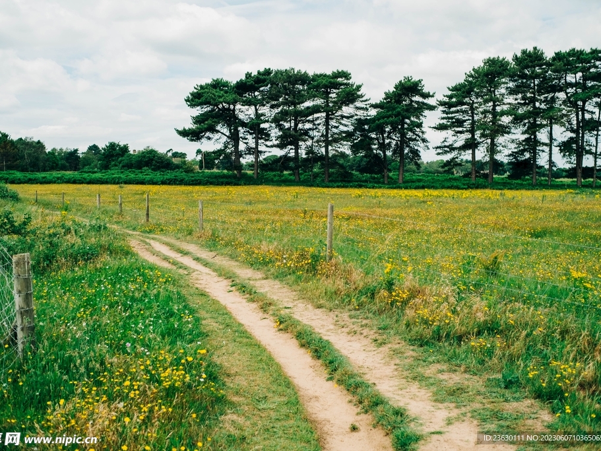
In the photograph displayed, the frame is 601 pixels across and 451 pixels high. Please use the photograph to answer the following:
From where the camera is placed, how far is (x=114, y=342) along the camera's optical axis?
600 cm

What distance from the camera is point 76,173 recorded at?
68.2 metres

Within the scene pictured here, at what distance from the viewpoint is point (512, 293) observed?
823 cm

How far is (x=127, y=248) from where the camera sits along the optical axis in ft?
44.7

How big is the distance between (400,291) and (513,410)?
3.35 metres

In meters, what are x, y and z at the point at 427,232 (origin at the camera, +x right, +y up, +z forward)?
(4.86, -0.28, 17.23)

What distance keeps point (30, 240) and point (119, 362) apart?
8477mm

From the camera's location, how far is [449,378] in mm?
5842

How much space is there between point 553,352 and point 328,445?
11.1ft

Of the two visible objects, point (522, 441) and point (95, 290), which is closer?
point (522, 441)

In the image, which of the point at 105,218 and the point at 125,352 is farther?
the point at 105,218

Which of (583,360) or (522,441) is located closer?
(522,441)

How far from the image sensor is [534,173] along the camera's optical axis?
206ft

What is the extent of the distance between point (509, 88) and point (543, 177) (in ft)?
70.0

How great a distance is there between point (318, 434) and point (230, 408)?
3.53 ft

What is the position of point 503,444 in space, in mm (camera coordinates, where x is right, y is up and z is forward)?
(2021, -2186, 4511)

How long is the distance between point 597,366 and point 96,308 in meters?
7.31

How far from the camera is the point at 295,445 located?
4.61 metres

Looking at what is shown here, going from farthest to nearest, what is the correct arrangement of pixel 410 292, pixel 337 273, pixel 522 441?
pixel 337 273 > pixel 410 292 > pixel 522 441

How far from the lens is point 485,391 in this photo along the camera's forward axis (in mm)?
5443

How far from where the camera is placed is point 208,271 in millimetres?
11880

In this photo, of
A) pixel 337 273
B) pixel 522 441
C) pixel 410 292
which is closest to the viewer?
pixel 522 441

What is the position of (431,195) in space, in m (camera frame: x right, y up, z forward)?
(11.92, 2.77, 41.20)
